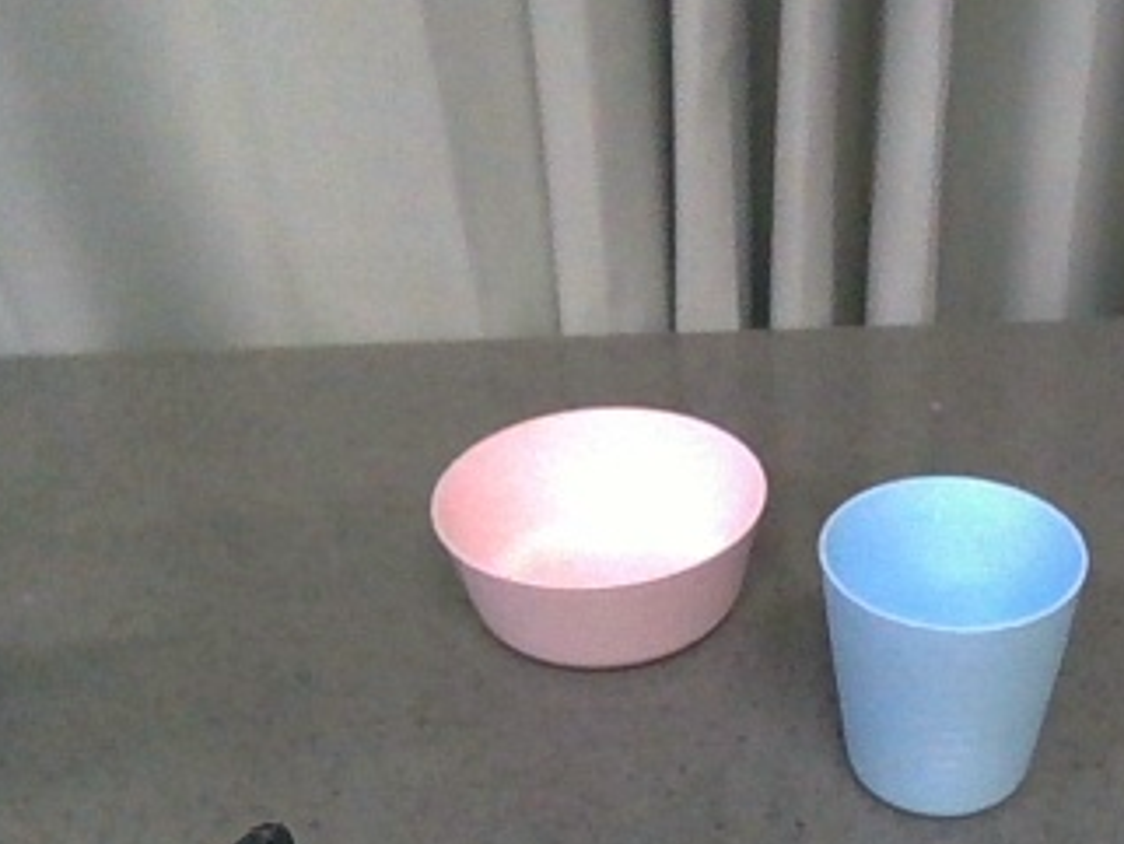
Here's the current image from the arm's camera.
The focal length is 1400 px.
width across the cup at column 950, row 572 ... 6.6 centimeters
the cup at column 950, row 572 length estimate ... 10.4 centimeters
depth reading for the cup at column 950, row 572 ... 44.7 centimeters
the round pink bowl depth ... 56.0 centimeters
